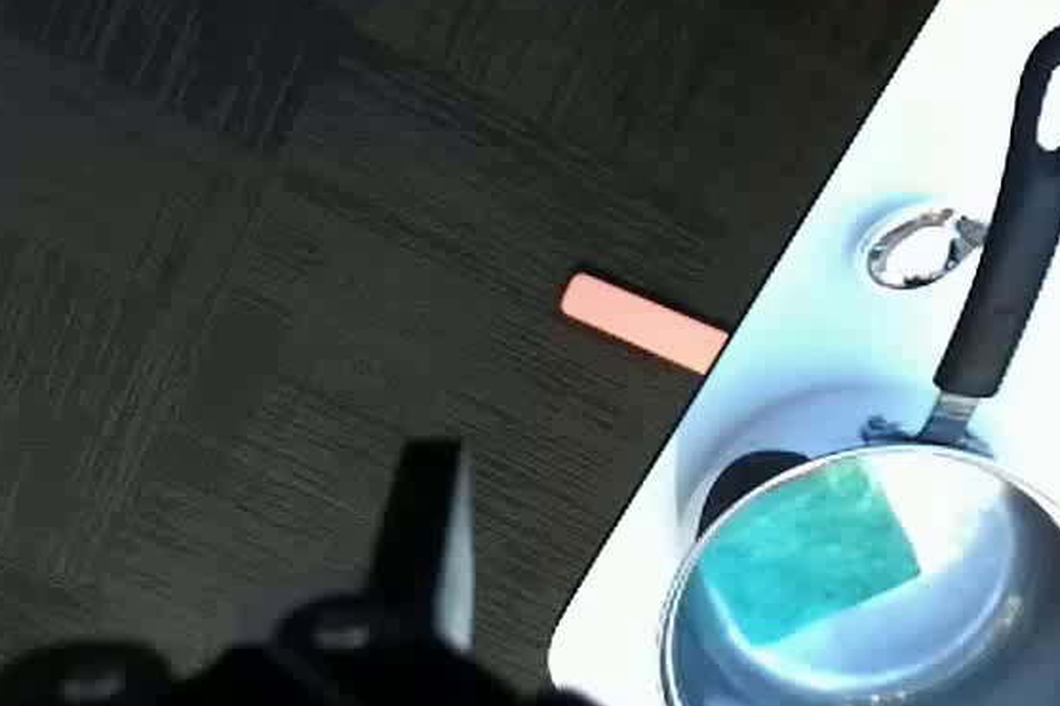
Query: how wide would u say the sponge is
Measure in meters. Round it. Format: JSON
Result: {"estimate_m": 0.09}
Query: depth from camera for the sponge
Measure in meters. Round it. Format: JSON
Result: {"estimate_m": 0.61}
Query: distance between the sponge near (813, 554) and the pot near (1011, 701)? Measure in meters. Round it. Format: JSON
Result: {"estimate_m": 0.10}
